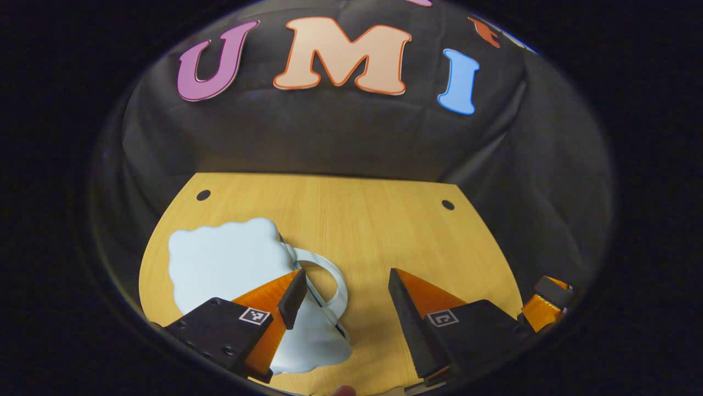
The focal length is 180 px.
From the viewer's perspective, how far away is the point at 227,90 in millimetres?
281

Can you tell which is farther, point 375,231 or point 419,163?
point 419,163

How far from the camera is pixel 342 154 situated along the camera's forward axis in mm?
519

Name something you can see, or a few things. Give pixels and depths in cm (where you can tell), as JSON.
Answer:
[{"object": "suitcase", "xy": [225, 264]}, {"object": "worktop", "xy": [384, 220], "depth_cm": 48.8}]

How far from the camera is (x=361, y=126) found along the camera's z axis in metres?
0.448

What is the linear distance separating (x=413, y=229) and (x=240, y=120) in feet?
1.997

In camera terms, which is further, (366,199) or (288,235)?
(366,199)

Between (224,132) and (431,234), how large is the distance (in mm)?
710

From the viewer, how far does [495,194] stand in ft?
2.137

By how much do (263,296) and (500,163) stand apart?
0.927 meters

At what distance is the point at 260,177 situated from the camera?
542mm

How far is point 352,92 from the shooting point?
0.362m

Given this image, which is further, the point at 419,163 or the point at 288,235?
the point at 419,163

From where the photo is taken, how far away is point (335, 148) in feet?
1.634

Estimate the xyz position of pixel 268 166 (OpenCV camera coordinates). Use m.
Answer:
(-0.271, -0.130, 0.521)

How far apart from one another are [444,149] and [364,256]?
0.481m

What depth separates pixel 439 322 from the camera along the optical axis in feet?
0.194

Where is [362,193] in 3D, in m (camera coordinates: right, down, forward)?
(0.034, -0.030, 0.554)
